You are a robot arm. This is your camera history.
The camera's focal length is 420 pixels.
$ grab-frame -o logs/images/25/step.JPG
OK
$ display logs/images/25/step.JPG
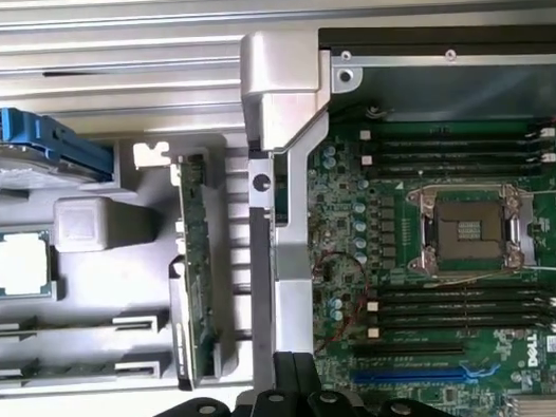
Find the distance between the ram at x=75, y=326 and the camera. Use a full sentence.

Along the camera's viewing axis, the ram at x=75, y=326 is 0.332 meters out.

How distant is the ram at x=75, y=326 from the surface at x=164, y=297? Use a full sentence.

The 3D distance between the surface at x=164, y=297 and the ram at x=75, y=326 comes to 0.075 meters.

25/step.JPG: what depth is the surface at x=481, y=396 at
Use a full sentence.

The picture puts the surface at x=481, y=396 at a depth of 0.347 meters.

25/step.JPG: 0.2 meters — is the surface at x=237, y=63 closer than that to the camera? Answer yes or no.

No.

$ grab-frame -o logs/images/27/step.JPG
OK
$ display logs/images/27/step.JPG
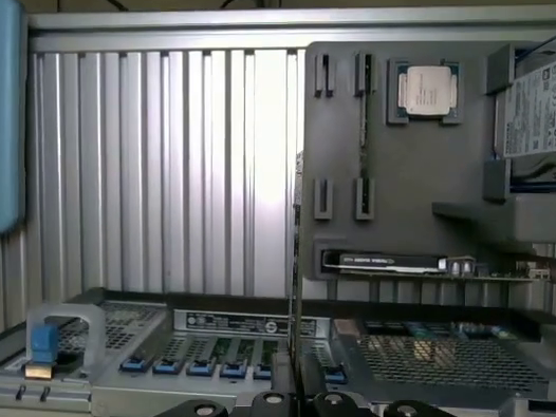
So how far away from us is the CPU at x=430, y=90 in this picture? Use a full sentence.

Looking through the camera, the CPU at x=430, y=90 is about 0.359 meters away.

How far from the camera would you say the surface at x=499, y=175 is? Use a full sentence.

From where the picture was taken, the surface at x=499, y=175 is about 0.347 meters away.

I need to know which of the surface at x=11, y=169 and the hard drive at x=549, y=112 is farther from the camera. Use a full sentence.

Of the surface at x=11, y=169 and the hard drive at x=549, y=112, the more remote from the camera is the surface at x=11, y=169.

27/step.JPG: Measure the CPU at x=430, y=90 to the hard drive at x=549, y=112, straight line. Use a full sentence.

The CPU at x=430, y=90 and the hard drive at x=549, y=112 are 0.094 meters apart.

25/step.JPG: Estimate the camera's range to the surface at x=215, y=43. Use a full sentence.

From the look of it, the surface at x=215, y=43 is 0.365 meters from the camera.

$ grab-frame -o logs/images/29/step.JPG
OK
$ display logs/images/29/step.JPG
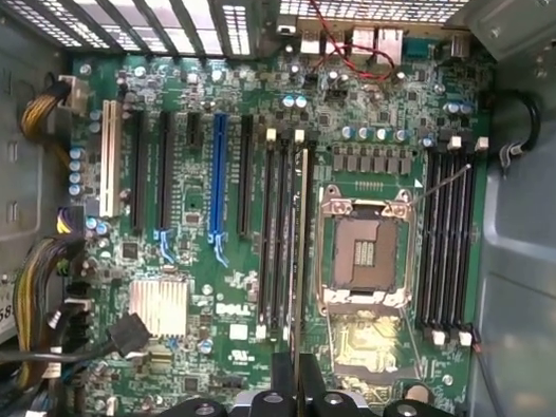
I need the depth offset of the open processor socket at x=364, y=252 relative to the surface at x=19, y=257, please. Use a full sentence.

The camera's distance to the open processor socket at x=364, y=252 is greater than its distance to the surface at x=19, y=257 by 0.062 meters.

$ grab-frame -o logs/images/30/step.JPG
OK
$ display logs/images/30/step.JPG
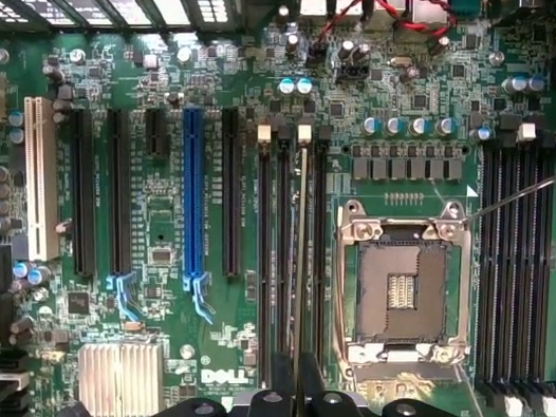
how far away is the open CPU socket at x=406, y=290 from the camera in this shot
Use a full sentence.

From the lens, the open CPU socket at x=406, y=290 is about 0.239 meters away.

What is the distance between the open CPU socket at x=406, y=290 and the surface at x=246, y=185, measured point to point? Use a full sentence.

The real-world distance between the open CPU socket at x=406, y=290 and the surface at x=246, y=185 is approximately 0.109 meters.

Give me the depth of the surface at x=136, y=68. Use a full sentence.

The camera is separated from the surface at x=136, y=68 by 0.227 meters.

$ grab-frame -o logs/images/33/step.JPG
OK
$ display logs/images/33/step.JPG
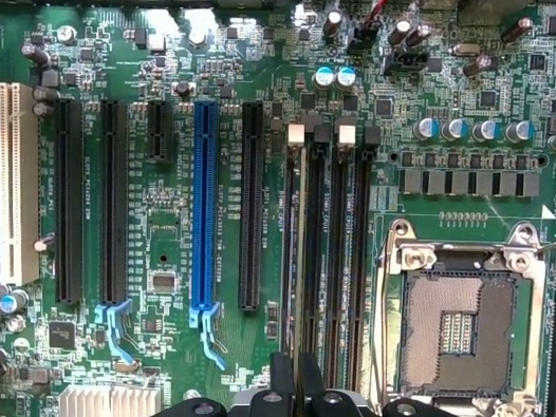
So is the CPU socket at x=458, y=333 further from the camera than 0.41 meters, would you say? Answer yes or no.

No.

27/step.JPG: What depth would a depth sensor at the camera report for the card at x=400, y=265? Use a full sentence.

The card at x=400, y=265 has a depth from the camera of 0.307 meters.

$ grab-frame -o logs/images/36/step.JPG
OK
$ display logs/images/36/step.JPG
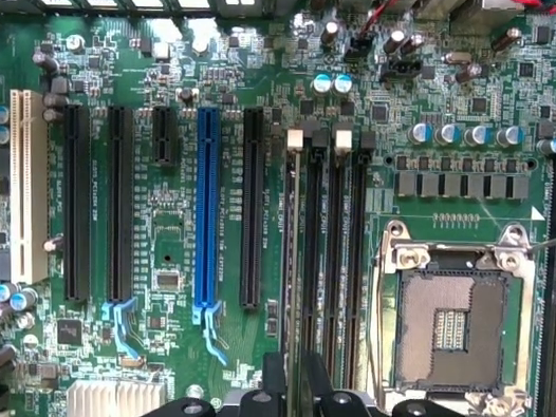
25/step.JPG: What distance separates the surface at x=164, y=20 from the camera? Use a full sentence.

The z-distance from the camera to the surface at x=164, y=20 is 0.365 meters.

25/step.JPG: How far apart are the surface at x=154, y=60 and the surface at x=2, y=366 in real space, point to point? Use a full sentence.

Measured point to point, the surface at x=154, y=60 and the surface at x=2, y=366 are 0.285 meters apart.

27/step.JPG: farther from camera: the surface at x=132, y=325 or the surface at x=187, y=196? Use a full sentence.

Checking the surface at x=132, y=325 against the surface at x=187, y=196, the farther from the camera turns out to be the surface at x=187, y=196.

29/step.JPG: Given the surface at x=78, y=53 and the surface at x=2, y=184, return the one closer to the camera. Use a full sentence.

The nearer to the camera, of the surface at x=78, y=53 and the surface at x=2, y=184, is the surface at x=2, y=184.

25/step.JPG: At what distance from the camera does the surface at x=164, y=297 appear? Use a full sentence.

The surface at x=164, y=297 sits 0.346 meters from the camera.

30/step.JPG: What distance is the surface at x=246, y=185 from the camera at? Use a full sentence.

Measured from the camera, the surface at x=246, y=185 is 0.232 meters away.

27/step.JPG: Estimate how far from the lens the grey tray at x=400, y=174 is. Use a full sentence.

The distance from the camera to the grey tray at x=400, y=174 is 0.376 meters.

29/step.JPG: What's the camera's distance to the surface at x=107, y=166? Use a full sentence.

The z-distance from the camera to the surface at x=107, y=166 is 0.305 meters.

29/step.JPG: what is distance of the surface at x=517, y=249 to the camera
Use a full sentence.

The camera sees the surface at x=517, y=249 at a depth of 0.293 meters.

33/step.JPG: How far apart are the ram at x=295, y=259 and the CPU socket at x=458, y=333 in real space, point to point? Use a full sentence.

The distance from the ram at x=295, y=259 to the CPU socket at x=458, y=333 is 0.083 meters.

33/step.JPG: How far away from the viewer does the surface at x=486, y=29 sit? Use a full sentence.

The surface at x=486, y=29 lies at roughly 0.188 meters from the camera.

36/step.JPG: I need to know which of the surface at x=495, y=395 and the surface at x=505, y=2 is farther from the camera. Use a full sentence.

Between the surface at x=495, y=395 and the surface at x=505, y=2, the more distant from the lens is the surface at x=495, y=395.

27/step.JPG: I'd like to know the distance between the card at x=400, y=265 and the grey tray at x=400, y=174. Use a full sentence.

The distance of the card at x=400, y=265 from the grey tray at x=400, y=174 is about 0.102 meters.

